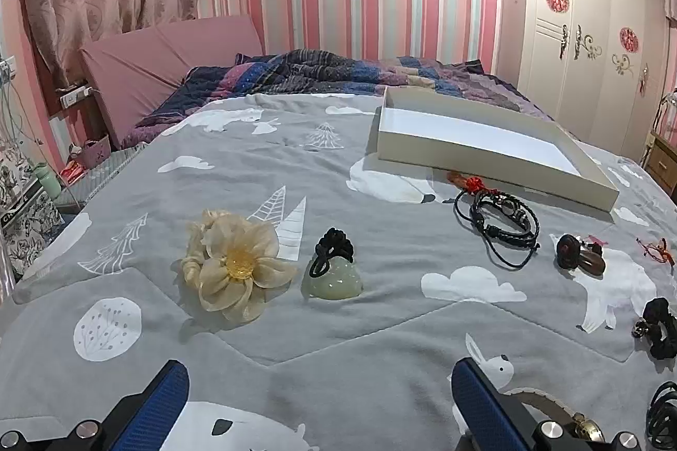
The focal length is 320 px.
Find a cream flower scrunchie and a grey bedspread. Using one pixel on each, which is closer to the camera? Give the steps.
Cream flower scrunchie: pixel (230, 262), depth ≈ 19.5 cm
Grey bedspread: pixel (316, 442), depth ≈ 14.0 cm
Compare the depths: 14.0 < 19.5
Closer: grey bedspread
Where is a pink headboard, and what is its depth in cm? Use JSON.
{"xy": [135, 70], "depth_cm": 119.1}
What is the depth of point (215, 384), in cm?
16.3
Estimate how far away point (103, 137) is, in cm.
116.8
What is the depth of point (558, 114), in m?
1.79
